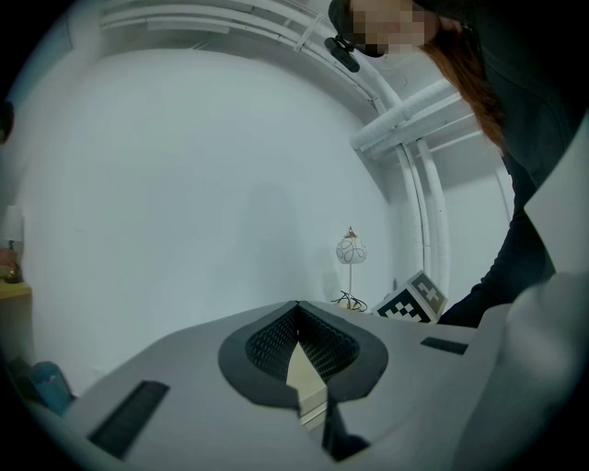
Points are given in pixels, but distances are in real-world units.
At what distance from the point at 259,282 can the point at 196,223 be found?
1.174 feet

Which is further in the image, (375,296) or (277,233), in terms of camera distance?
(375,296)

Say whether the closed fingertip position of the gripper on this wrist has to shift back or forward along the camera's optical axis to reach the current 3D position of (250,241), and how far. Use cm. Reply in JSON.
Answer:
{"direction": "forward", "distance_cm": 46.6}

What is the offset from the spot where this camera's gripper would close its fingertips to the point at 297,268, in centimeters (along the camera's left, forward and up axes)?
(-0.5, 56.2, -10.8)

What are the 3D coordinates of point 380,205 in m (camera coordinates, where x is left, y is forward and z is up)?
(-0.782, 1.142, 0.274)

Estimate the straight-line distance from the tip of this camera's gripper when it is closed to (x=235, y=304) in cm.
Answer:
52.5

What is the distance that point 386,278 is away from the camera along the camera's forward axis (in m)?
1.060

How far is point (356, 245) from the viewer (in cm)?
53.8

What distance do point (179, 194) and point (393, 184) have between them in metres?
1.710

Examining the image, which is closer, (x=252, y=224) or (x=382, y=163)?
(x=252, y=224)

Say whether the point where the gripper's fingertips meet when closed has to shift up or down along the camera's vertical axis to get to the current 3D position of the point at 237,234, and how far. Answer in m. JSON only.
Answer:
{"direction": "up", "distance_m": 0.059}

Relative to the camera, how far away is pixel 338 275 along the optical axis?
2.619 feet

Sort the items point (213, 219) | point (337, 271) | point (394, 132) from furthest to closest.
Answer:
point (394, 132) → point (337, 271) → point (213, 219)

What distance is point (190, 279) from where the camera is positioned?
440 millimetres

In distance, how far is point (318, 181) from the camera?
80.5 cm

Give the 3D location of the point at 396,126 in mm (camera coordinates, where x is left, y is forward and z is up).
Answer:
(-859, 842, 929)

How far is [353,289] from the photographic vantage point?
83.8cm

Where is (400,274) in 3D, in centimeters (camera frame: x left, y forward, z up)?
(-98.7, 109.2, -36.7)

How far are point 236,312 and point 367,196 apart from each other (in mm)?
1193

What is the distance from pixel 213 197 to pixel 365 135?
1232mm

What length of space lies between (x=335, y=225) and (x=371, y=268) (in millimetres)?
468

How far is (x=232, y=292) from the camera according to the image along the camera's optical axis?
511 millimetres

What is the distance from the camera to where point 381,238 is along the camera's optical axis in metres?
1.078

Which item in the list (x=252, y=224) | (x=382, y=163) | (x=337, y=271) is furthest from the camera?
(x=382, y=163)

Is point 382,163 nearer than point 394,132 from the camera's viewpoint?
No

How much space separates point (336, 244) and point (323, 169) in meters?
0.484

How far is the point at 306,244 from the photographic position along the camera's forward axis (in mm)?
714
